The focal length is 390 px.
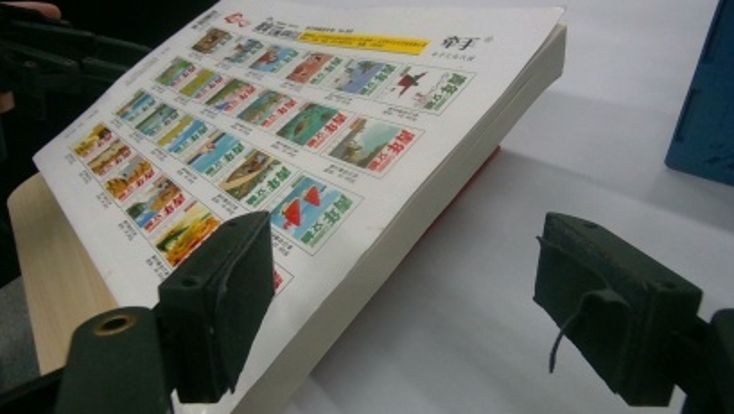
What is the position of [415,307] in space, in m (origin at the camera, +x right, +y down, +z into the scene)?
(0.021, 0.043, 0.165)

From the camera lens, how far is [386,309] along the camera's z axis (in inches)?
6.63

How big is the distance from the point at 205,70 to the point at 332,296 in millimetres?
194

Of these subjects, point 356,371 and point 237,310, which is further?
point 356,371

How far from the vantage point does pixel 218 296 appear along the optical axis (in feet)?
0.217

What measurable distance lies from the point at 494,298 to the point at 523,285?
0.013 m

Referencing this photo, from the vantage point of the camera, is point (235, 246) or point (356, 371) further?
point (356, 371)

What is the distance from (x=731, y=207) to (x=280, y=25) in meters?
0.253

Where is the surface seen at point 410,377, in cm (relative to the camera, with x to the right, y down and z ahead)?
(1.6, 6.5, 14.8)

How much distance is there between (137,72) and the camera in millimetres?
284

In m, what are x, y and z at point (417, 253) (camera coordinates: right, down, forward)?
(0.023, 0.022, 0.181)

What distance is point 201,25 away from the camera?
29.5 centimetres

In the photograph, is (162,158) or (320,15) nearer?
(162,158)

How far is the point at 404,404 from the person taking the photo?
0.467 feet

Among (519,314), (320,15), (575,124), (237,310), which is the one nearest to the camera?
(237,310)

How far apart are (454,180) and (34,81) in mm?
268

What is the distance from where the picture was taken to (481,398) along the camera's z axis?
0.135m

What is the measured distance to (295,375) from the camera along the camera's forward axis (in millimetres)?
134

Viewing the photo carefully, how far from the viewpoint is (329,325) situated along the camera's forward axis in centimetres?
13.6

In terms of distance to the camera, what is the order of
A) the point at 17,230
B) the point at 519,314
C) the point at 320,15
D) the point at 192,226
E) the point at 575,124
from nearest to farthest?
1. the point at 519,314
2. the point at 192,226
3. the point at 575,124
4. the point at 320,15
5. the point at 17,230

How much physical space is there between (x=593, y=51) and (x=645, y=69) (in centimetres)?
3.4

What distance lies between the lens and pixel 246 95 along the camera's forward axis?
0.221 metres

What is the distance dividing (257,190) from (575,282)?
0.437ft
